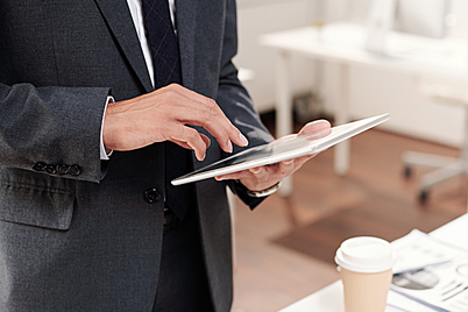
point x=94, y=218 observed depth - 1.26 m
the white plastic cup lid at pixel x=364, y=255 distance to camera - 1.24 m
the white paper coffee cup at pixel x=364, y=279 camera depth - 1.25 m
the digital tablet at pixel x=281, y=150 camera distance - 1.14 m
